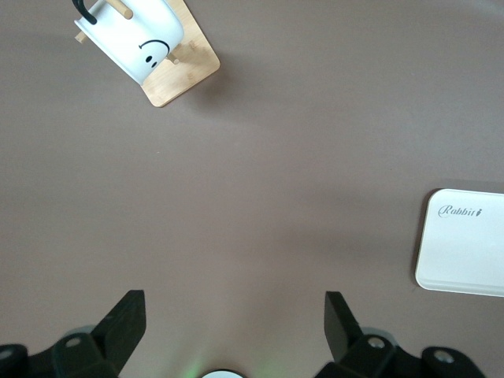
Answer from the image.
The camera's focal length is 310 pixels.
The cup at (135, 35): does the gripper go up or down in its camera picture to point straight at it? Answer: up
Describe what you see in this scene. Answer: A plain grey-brown surface is seen from above, with a white mug on a wooden rack at the top left and a flat white item with rounded corners at the right. Two black gripper fingers reach in from the bottom, and part of a round white thing shows between them.
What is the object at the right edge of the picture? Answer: It is a flat white item with rounded corners and dark script lettering on it.
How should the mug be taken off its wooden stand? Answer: Grip it gently and slide it off the peg.
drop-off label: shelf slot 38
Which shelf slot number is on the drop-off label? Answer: Slot 38.
